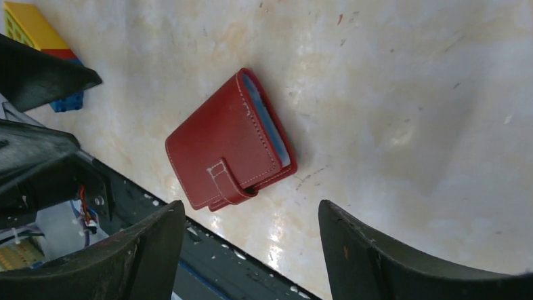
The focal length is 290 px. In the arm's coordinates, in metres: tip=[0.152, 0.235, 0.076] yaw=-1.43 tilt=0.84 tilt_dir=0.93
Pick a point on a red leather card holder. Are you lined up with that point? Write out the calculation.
Red leather card holder: at (228, 162)
Where the gripper would land, going straight down: (313, 172)
Gap right in the image ~ -0.055 m
Gap up in the image ~ 0.002 m
Image right, in the arm's axes = (cos(yaw), sin(yaw)) = (cos(-1.43), sin(-1.43)) = (0.140, -0.990)
Image up, in the arm's axes = (-sin(yaw), cos(yaw)) = (0.990, 0.140)
Move = gap right * image right + gap up * image up = -0.055 * (0.140, -0.990) + 0.002 * (0.990, 0.140) = (-0.006, 0.055) m
Target = tip + move = (0.152, 0.235) + (-0.006, 0.055) = (0.146, 0.290) m
Distance to move = sqrt((-0.006)**2 + 0.055**2) = 0.055 m
Lined up (within 0.02 m)? 0.055 >= 0.02, so no
